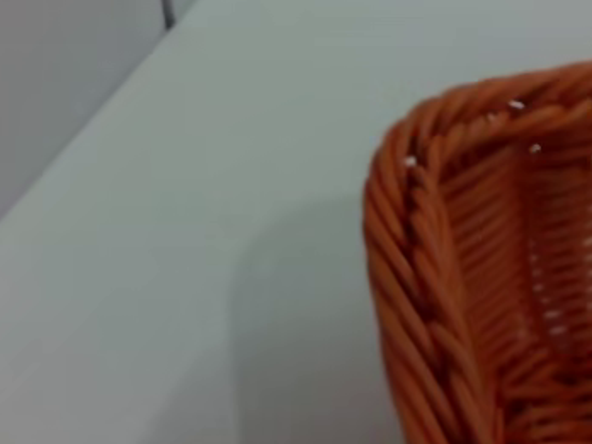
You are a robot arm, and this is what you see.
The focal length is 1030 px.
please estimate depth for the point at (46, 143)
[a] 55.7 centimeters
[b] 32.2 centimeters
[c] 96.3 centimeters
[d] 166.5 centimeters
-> b
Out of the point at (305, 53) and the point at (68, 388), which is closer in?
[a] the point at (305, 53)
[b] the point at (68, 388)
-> b
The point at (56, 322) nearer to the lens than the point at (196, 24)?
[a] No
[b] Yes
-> b
